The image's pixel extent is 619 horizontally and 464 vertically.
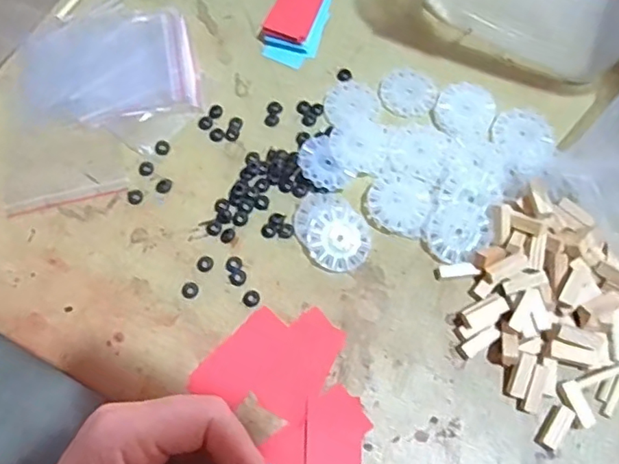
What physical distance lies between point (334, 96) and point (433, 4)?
0.098m

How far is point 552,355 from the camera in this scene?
1.031ft

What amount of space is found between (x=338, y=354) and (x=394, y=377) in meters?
0.034

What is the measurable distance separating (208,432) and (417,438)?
0.432 ft

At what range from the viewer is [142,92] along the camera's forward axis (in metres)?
0.381

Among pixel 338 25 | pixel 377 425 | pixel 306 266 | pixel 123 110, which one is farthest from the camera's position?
pixel 338 25

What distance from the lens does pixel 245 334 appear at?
323 mm

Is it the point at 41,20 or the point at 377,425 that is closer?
the point at 377,425

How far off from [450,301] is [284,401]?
117 millimetres

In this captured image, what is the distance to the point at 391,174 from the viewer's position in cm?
35.7

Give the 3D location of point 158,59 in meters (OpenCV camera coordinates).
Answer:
(-0.110, -0.125, 0.390)

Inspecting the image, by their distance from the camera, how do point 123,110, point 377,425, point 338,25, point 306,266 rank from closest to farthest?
point 377,425, point 306,266, point 123,110, point 338,25

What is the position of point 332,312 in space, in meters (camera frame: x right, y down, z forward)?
(0.014, 0.048, 0.330)

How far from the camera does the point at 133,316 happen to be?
325 mm

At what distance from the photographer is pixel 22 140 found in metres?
0.368

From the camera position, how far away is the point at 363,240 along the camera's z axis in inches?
13.47

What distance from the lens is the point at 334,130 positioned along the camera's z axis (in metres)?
0.368

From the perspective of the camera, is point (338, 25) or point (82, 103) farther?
point (338, 25)

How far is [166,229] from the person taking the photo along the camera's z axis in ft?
1.142

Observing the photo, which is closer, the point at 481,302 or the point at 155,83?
the point at 481,302

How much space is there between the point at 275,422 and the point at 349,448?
0.140 ft

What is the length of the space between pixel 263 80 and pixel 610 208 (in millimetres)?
248

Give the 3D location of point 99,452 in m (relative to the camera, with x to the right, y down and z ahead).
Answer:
(-0.084, 0.088, 0.216)
